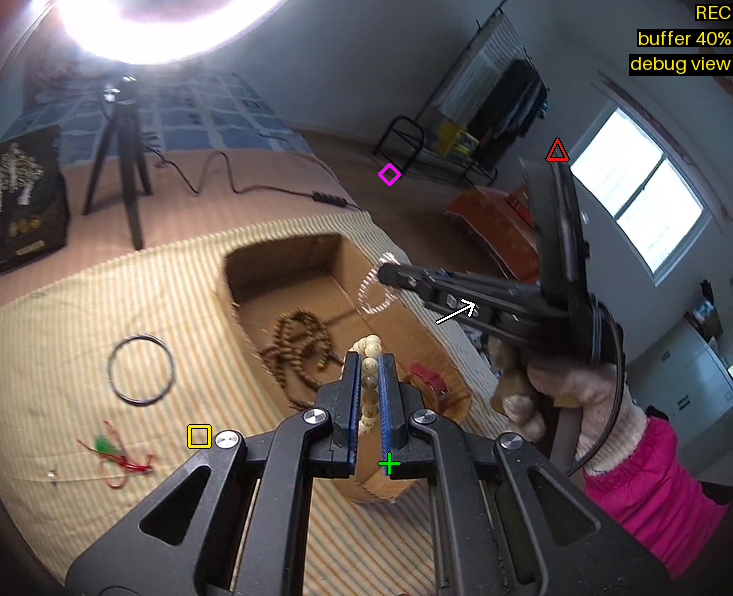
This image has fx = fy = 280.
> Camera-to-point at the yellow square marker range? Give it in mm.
181
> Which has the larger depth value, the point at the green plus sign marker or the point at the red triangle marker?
point at the red triangle marker
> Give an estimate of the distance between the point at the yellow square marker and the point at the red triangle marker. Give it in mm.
3565
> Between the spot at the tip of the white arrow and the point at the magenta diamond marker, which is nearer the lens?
spot at the tip of the white arrow
